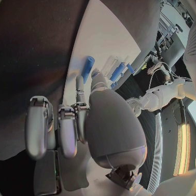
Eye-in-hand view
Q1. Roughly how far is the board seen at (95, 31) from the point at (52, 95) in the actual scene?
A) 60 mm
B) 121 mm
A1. B

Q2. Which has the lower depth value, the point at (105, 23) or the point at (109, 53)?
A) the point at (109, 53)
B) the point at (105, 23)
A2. B

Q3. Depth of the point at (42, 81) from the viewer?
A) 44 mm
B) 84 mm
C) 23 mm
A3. B

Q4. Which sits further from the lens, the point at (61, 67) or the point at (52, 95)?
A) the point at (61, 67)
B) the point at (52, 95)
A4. B

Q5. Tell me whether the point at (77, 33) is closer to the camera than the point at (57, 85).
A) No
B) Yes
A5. B

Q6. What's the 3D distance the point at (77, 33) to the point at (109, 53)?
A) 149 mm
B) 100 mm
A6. B

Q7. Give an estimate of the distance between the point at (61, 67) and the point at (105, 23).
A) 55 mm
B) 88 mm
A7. B

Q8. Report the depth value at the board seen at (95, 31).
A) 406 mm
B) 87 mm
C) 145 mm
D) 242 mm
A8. B

